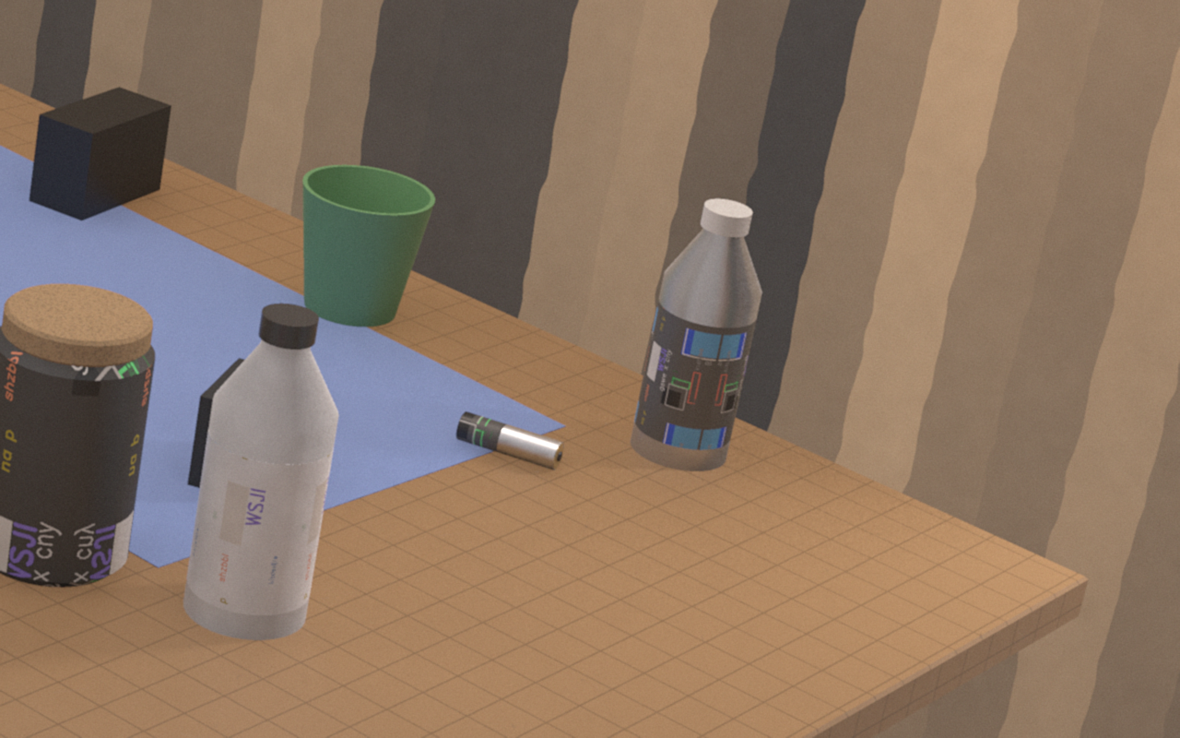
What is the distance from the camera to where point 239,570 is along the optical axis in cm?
172.1

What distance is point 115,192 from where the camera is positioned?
2.267 m

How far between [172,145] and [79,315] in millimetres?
1009

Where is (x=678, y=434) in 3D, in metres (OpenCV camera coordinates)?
(0.055, 0.041, 2.029)

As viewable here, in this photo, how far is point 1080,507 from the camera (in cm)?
227.9

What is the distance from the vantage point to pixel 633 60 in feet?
7.943

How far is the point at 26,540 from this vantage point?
1.734m

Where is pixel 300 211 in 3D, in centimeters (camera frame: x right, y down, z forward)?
(-23.5, -12.7, 264.9)

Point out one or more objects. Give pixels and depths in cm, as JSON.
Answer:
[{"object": "bottle", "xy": [264, 485], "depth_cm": 170.2}, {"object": "cup", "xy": [360, 241], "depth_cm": 212.0}]

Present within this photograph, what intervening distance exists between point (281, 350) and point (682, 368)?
0.386 m

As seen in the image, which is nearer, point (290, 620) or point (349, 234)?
point (290, 620)

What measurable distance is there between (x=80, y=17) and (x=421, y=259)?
15.59 inches

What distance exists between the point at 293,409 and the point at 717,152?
76.4 cm

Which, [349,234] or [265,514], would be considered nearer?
[265,514]

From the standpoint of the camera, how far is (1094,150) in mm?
2212

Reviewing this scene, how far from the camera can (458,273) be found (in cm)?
256.5

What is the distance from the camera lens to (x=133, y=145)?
226.7 cm

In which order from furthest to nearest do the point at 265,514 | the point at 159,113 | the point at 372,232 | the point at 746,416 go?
the point at 746,416, the point at 159,113, the point at 372,232, the point at 265,514
